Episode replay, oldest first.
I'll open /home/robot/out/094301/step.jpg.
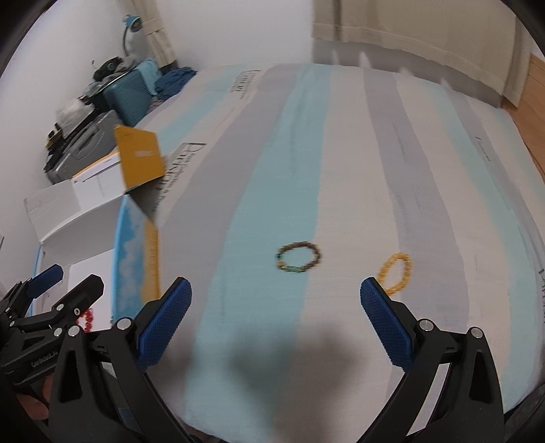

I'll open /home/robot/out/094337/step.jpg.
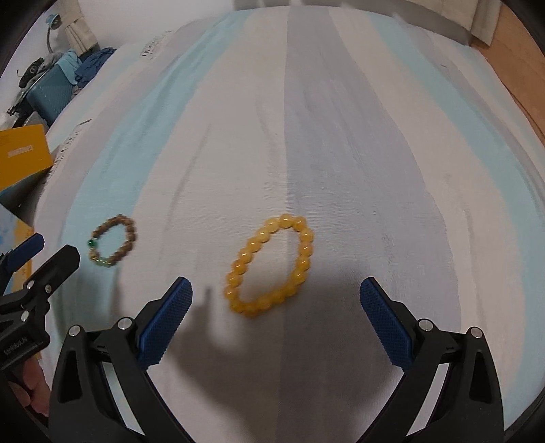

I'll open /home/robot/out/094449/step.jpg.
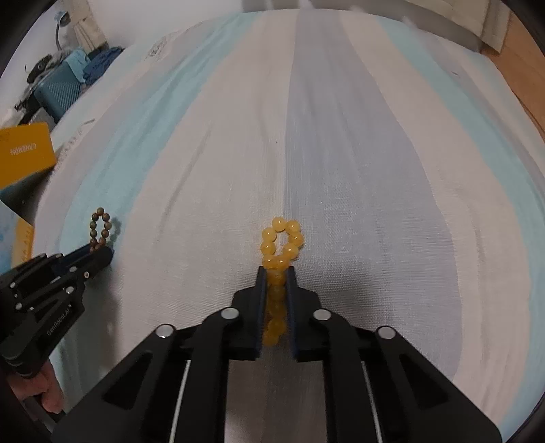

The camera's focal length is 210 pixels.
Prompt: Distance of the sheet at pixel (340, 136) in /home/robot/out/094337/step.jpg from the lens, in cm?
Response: 19.8 centimetres

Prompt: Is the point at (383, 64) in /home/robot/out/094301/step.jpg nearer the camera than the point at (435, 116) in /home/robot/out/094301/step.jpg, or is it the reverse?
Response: the point at (435, 116) in /home/robot/out/094301/step.jpg

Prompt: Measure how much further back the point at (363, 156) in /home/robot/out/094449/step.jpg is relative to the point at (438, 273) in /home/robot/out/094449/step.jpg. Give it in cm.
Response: 5.4 centimetres

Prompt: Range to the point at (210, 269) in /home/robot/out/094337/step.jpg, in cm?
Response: 14.4 centimetres

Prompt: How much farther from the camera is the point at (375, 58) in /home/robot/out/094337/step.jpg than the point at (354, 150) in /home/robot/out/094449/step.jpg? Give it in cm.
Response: 13.0 centimetres

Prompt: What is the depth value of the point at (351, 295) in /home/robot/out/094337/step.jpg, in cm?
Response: 13.1 centimetres

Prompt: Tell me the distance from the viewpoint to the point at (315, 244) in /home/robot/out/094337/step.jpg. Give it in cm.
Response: 14.8 centimetres

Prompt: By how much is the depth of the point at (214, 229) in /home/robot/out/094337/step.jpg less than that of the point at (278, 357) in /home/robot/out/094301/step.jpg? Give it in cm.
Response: 8.3 centimetres

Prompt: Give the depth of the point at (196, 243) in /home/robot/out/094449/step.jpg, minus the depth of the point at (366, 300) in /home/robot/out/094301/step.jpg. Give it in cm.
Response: 4.7 centimetres

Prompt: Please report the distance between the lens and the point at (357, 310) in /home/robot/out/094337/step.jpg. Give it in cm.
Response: 12.7 centimetres

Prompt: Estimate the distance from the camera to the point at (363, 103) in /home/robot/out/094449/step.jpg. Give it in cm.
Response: 22.4 centimetres

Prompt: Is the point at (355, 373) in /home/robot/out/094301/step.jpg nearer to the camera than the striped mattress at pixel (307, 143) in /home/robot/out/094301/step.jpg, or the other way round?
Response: the point at (355, 373) in /home/robot/out/094301/step.jpg

